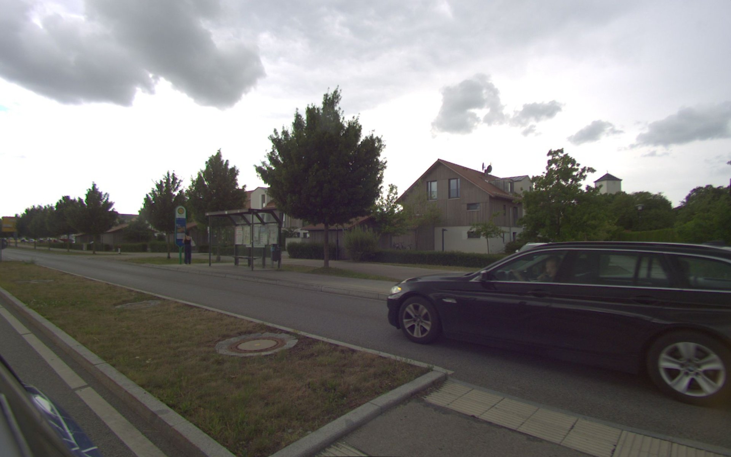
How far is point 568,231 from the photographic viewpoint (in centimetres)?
1573

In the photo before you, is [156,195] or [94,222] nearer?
[156,195]

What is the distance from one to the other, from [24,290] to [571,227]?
1851 centimetres

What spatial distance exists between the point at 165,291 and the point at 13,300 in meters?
3.15

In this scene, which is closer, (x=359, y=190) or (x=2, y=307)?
(x=2, y=307)

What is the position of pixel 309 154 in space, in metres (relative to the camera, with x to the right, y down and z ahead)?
(-1.80, -2.50, 13.49)

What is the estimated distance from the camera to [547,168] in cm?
1731

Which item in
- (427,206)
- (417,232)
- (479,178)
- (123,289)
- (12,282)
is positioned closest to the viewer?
(123,289)

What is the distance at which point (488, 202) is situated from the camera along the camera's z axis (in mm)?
38294

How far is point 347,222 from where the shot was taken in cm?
1582

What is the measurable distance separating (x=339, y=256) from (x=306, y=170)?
11579mm

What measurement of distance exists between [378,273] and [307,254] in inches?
461

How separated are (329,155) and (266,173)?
108 inches

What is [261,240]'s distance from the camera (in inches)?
696

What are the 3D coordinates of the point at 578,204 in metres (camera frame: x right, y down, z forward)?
(10.00, -1.00, 17.36)

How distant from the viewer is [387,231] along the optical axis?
25.6 meters

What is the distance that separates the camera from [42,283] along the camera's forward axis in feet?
36.6

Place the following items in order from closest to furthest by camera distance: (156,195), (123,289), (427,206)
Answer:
(123,289)
(156,195)
(427,206)

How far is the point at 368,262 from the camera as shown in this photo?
22.0 meters

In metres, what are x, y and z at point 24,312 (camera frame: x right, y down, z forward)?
(-5.97, 1.47, 6.77)

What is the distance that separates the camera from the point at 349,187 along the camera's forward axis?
14.4 metres

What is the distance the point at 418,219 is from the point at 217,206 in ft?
68.1
